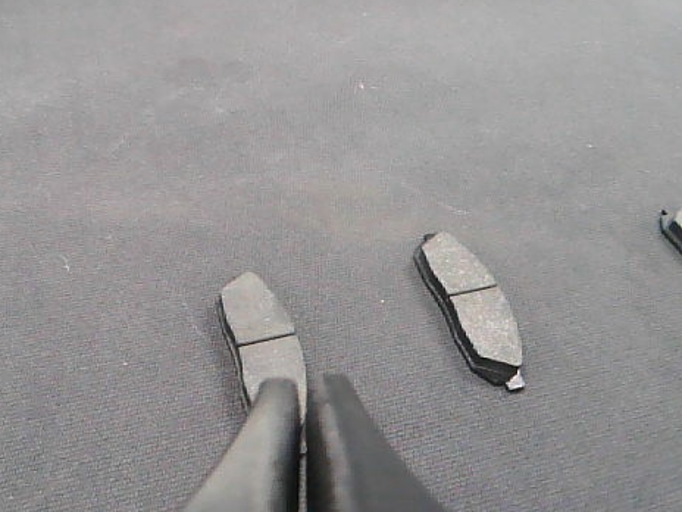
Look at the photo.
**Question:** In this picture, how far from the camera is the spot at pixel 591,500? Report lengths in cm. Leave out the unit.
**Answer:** 36.0

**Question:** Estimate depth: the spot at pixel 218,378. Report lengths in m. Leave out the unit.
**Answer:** 0.376

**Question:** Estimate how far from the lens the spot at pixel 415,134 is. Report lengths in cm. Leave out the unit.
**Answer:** 54.7

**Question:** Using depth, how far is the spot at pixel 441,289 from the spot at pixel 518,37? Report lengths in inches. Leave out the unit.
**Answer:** 13.5

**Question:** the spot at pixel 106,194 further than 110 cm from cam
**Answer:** No.

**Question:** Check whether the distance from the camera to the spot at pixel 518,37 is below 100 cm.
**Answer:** Yes.

